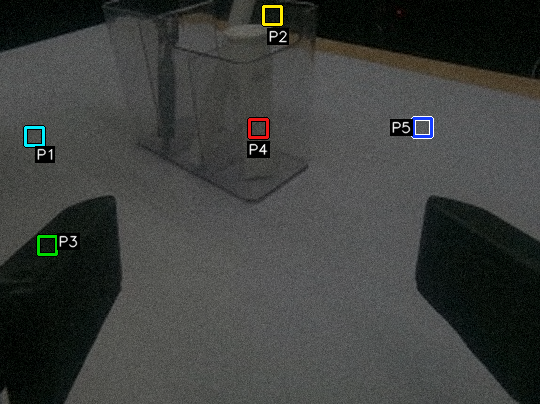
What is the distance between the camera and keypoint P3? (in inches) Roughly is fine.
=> 3 inches
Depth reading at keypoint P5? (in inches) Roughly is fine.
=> 13 inches
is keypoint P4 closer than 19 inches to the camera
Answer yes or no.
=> yes
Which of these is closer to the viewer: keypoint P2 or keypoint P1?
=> keypoint P2
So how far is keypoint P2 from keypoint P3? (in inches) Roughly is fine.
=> 8 inches
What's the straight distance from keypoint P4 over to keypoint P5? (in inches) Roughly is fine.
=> 6 inches
